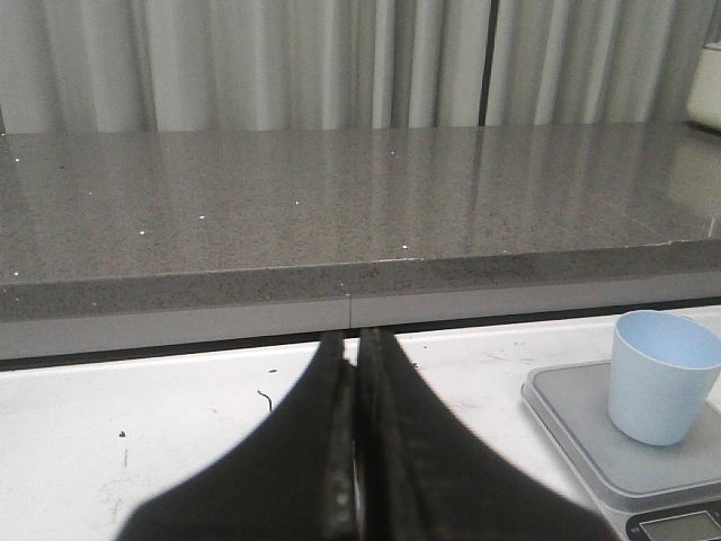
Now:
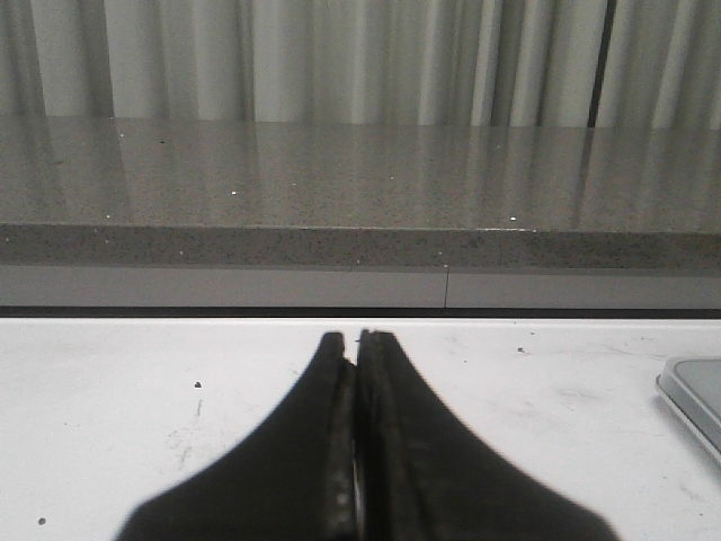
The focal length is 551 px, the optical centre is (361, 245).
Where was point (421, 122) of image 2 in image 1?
[326, 125]
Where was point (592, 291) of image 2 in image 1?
[474, 303]
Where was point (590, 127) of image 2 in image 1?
[481, 126]
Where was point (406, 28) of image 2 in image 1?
[304, 36]
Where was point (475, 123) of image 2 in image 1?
[377, 125]
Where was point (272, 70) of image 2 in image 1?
[171, 80]
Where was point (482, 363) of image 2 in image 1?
hidden
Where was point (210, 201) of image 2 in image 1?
[118, 245]
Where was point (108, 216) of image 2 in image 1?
[16, 273]
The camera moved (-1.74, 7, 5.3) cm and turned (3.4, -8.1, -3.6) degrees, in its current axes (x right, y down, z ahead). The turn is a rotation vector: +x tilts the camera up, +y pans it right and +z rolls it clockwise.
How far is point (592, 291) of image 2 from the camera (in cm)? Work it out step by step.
Match in image 1: (474, 303)
Lens distortion: small
With the camera's turn undone = (474, 303) rotated by (-3.4, 8.1, 3.6) degrees = (554, 349)
Parallax in y = 349 - 291 = 58 px
Pixels from centre = 349 - 245 = 104 px
Depth = (focal length * move down - pixels from centre * move ahead) / parallax = (551 * 7 - 104 * 5.3) / 58 = (3857 - 551.2) / 58 = 3305.8 / 58 = 57.0 cm
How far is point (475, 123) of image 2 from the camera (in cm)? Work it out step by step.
Match in image 1: (377, 125)
Lens distortion: small
With the camera's turn undone = (377, 125) rotated by (-3.4, 8.1, 3.6) degrees = (462, 161)
Parallax in y = 161 - 123 = 38 px
Pixels from centre = 161 - 245 = -84 px
Depth = (focal length * move down - pixels from centre * move ahead) / parallax = (551 * 7 - (-84) * 5.3) / 38 = (3857 - (-445.2)) / 38 = 4302.2 / 38 = 113.2 cm
